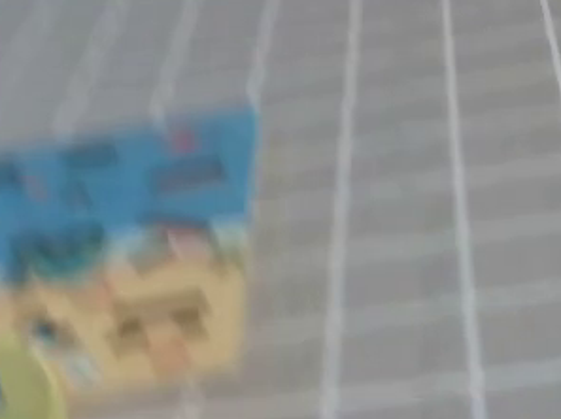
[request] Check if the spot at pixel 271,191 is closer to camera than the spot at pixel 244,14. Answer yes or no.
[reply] yes
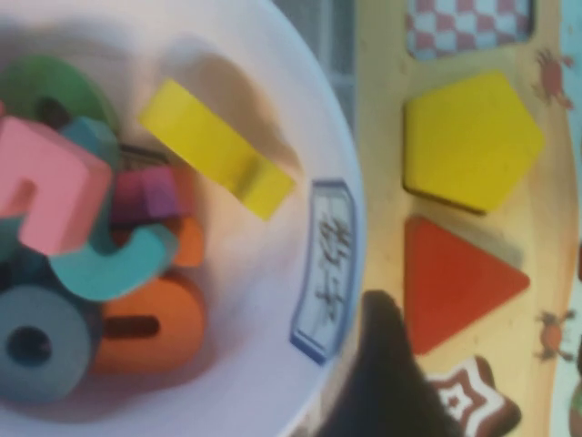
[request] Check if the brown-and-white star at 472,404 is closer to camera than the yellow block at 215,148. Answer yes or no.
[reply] no
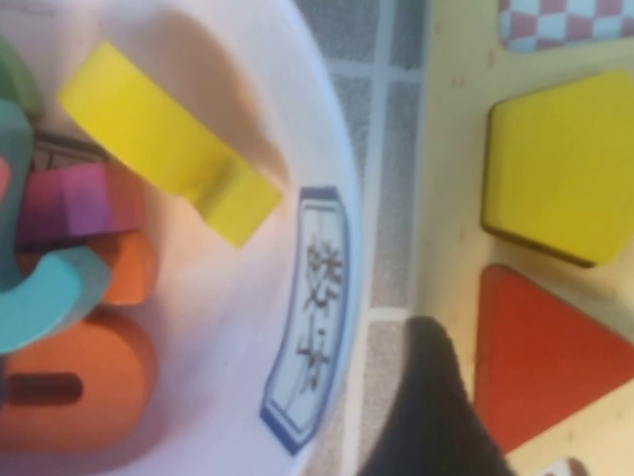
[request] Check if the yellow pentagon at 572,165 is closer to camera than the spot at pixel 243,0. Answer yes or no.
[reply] no
